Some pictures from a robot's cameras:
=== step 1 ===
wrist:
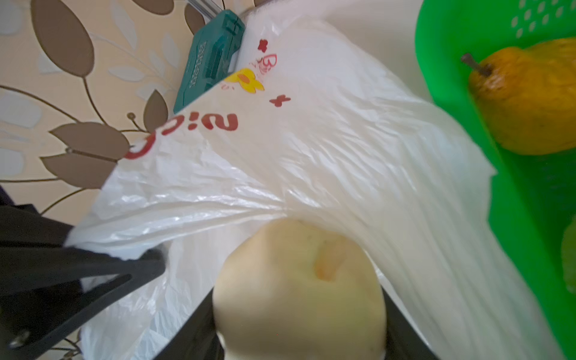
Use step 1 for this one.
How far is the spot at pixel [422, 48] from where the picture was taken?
0.145 meters
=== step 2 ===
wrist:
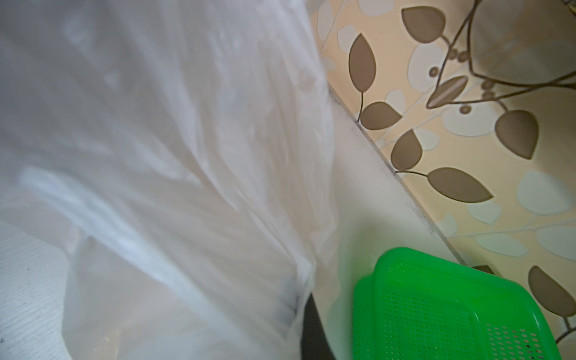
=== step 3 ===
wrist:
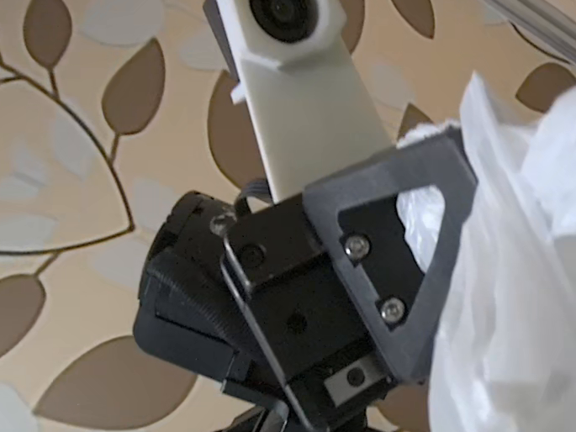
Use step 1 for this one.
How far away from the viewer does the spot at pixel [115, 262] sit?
0.133 meters
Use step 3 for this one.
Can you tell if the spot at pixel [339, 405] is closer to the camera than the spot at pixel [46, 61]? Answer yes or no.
yes
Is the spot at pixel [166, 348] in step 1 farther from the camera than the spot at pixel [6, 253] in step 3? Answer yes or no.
no
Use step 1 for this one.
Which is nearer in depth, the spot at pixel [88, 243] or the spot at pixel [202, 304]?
the spot at pixel [202, 304]
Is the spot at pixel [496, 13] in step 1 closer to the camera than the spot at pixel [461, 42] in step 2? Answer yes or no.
yes
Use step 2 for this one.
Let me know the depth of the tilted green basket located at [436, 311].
0.381 meters
